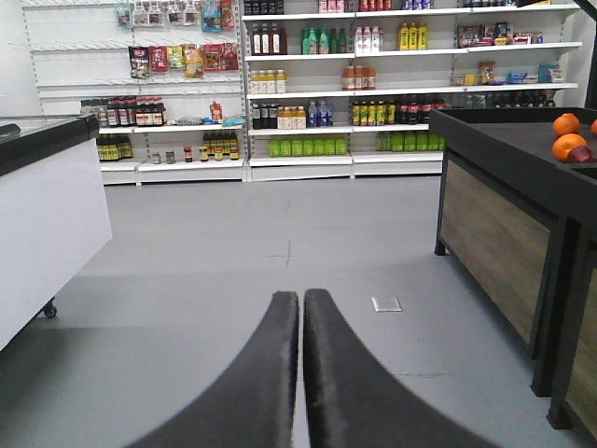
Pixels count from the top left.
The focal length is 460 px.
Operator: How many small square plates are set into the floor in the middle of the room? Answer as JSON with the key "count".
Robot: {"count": 1}
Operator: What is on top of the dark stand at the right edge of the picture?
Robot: Orange and red round fruit
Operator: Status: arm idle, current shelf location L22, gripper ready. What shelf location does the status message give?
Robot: L22
Operator: Could you estimate how far the point at <129, 80> is from the camera?
Robot: It's 4.03 m away.
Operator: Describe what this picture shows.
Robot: A shop-like room with a shiny grey floor, white shelves of bottles and packets along the back wall, a white counter with a dark top on the left, a dark stand with fruit on the right, and dark gripper fingers at the bottom.
Operator: Depth-wise, which is further back, the point at <391, 244> or the dark wood-panelled display stand seen at <494, 233>?
Robot: The point at <391, 244> is further.
